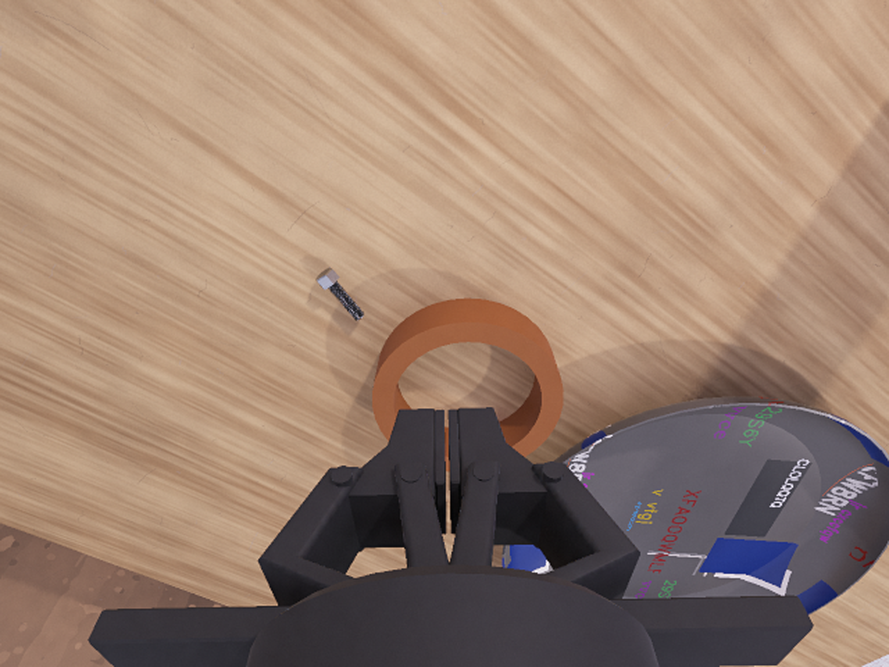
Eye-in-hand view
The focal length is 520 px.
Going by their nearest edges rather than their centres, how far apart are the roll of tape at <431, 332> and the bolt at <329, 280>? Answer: about 1.8 cm
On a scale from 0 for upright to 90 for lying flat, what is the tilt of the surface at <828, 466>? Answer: about 64°
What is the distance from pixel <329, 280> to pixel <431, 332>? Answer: about 5.4 cm
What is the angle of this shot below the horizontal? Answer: about 59°
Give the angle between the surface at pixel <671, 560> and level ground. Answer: about 0°
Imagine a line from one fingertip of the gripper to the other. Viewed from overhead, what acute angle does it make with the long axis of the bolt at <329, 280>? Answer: about 58°
